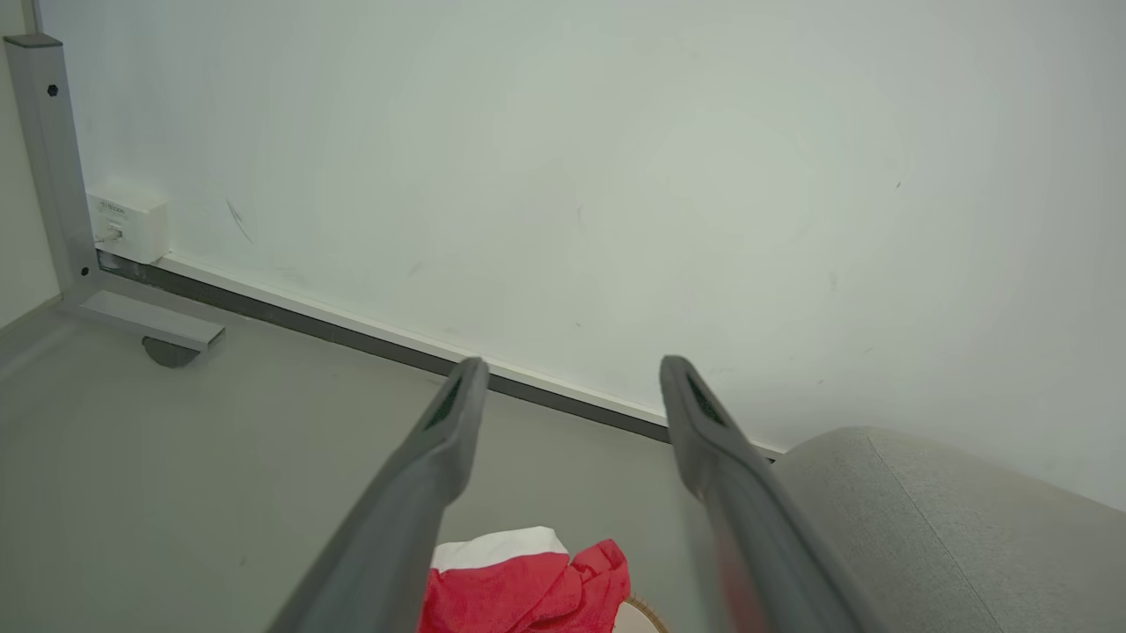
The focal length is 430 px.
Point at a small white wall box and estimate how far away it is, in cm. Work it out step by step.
Position in the image: (127, 209)
Opposite edges: (126, 186), (130, 259)
Size in the image = √((130 − 126)² + (259 − 186)²) = 73 px
Actual size ≈ 10.9 cm
Depth = focal length × actual size ÷ size in the image = 430 × 10.9 ÷ 73 = 64.2 cm
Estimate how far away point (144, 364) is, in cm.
59.3
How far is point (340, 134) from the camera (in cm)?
57.9
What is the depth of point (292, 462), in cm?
57.7
